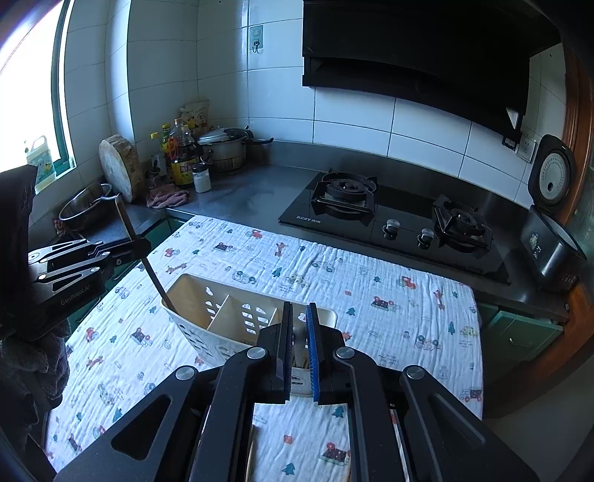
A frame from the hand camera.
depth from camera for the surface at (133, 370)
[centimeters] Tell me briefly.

The surface at (133, 370) sits 28 centimeters from the camera.

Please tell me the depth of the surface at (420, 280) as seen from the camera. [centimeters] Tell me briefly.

The camera sees the surface at (420, 280) at a depth of 46 centimeters.

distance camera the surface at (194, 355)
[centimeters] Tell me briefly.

The estimated depth of the surface at (194, 355) from the camera is 32 centimeters.

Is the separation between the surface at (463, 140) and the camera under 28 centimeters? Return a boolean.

false

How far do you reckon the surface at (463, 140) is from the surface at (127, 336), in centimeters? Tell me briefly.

The real-world distance between the surface at (463, 140) and the surface at (127, 336) is approximately 122 centimeters.

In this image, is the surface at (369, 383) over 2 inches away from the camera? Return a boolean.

true

